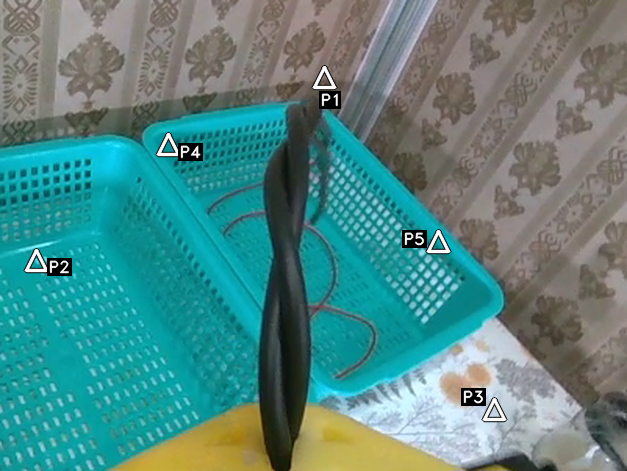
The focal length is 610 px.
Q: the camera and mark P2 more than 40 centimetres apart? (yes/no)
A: Yes
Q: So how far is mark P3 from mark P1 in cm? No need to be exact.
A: 47
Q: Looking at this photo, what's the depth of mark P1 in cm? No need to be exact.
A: 84
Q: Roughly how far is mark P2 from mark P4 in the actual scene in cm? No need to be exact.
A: 18
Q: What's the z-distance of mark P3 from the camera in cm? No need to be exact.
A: 68
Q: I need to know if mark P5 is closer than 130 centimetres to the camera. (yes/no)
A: Yes
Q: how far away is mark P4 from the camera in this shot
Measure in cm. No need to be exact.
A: 65
